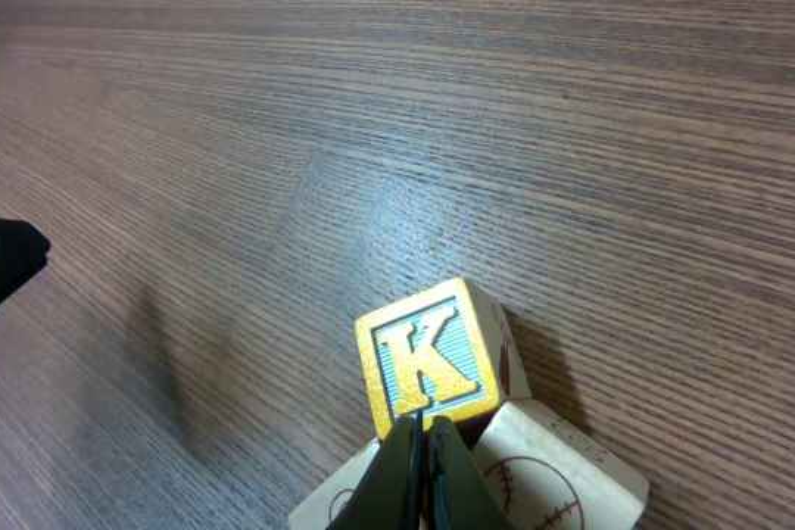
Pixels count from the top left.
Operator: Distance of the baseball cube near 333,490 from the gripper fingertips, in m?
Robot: roughly 0.028 m
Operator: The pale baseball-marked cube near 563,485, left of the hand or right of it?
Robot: Right.
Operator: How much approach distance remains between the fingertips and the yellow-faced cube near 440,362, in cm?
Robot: Roughly 1.3 cm ahead of the tips.
